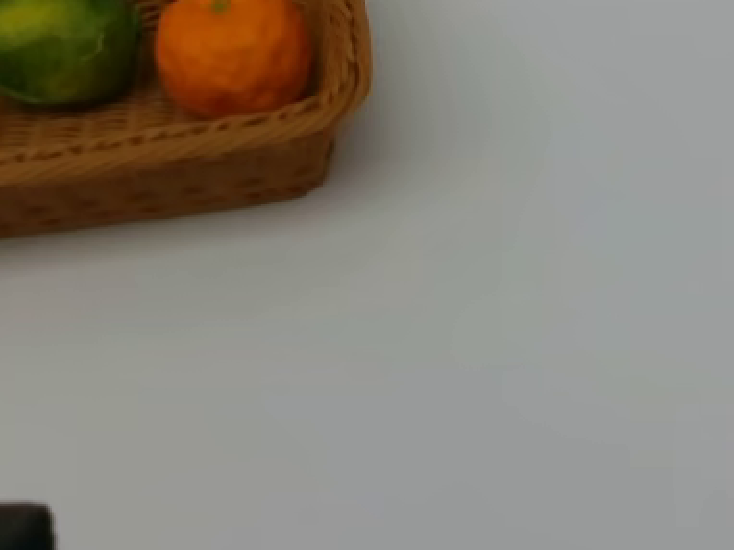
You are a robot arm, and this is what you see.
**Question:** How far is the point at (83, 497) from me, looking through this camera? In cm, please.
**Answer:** Its depth is about 45.8 cm.

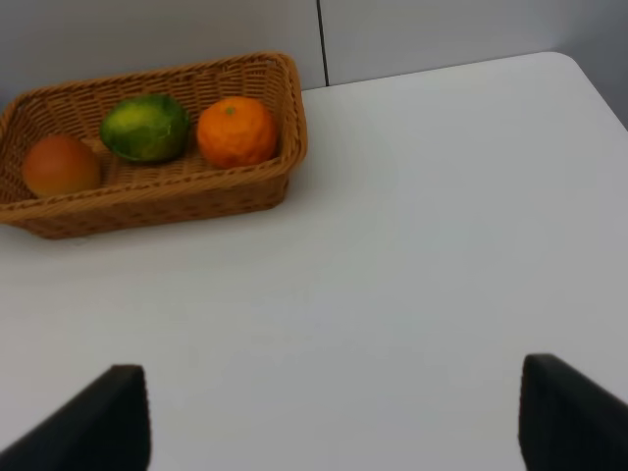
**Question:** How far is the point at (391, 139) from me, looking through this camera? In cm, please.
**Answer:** Its depth is about 61.1 cm.

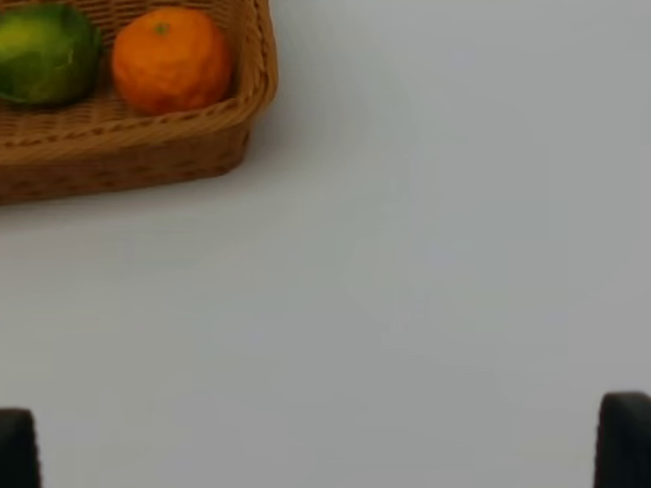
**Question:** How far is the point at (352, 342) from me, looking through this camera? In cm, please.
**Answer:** Its depth is about 45.9 cm.

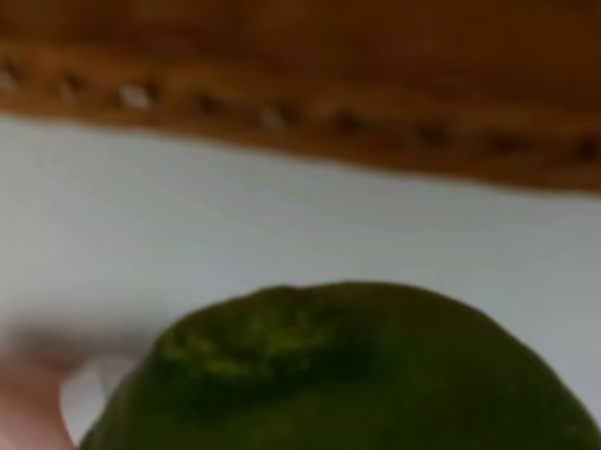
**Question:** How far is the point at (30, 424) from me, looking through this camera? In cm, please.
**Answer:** Its depth is about 22.1 cm.

